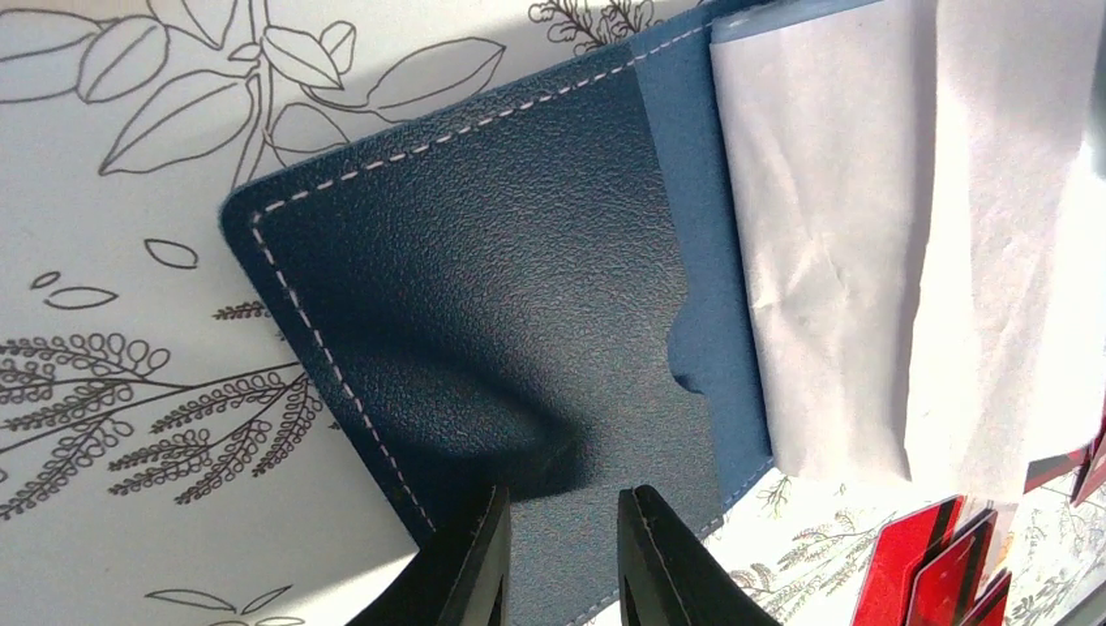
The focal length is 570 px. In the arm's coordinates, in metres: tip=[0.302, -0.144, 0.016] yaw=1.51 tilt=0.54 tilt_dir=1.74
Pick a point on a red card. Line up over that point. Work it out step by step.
Red card: at (946, 583)
Where the gripper would land: (544, 491)
Error right in the image ≈ 0.180 m
Error up in the image ≈ -0.112 m
Image right, in the arm's axes = (cos(yaw), sin(yaw)) = (cos(1.51), sin(1.51)) = (0.061, 0.998)
Image up, in the arm's axes = (-sin(yaw), cos(yaw)) = (-0.998, 0.061)
Move = error right × image right + error up × image up = 0.180 × (0.061, 0.998) + (-0.112) × (-0.998, 0.061) = (0.123, 0.173) m
Goal = tip + move = (0.302, -0.144) + (0.123, 0.173) = (0.425, 0.029) m
Length of the move = √(0.123² + 0.173²) = 0.212 m
Lined up before moving (within 0.02 m)? 0.212 ≥ 0.02, so no
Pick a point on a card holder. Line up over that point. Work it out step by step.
Card holder: at (489, 257)
Where the gripper would land: (544, 491)
Error right in the image ≈ -0.009 m
Error up in the image ≈ 0.044 m
Image right, in the arm's axes = (cos(yaw), sin(yaw)) = (cos(1.51), sin(1.51)) = (0.061, 0.998)
Image up, in the arm's axes = (-sin(yaw), cos(yaw)) = (-0.998, 0.061)
Move = error right × image right + error up × image up = -0.009 × (0.061, 0.998) + 0.044 × (-0.998, 0.061) = (-0.044, -0.006) m
Goal = tip + move = (0.302, -0.144) + (-0.044, -0.006) = (0.258, -0.150) m
Length of the move = √((-0.044)² + (-0.006)²) = 0.044 m
Lined up before moving (within 0.02 m)? 0.044 ≥ 0.02, so no
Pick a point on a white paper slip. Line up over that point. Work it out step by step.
White paper slip: at (823, 64)
Where the gripper would land: (544, 491)
Error right in the image ≈ 0.042 m
Error up in the image ≈ 0.071 m
Image right, in the arm's axes = (cos(yaw), sin(yaw)) = (cos(1.51), sin(1.51)) = (0.061, 0.998)
Image up, in the arm's axes = (-sin(yaw), cos(yaw)) = (-0.998, 0.061)
Move = error right × image right + error up × image up = 0.042 × (0.061, 0.998) + 0.071 × (-0.998, 0.061) = (-0.068, 0.046) m
Goal = tip + move = (0.302, -0.144) + (-0.068, 0.046) = (0.234, -0.098) m
Length of the move = √((-0.068)² + 0.046²) = 0.082 m
Lined up before moving (within 0.02 m)? 0.082 ≥ 0.02, so no
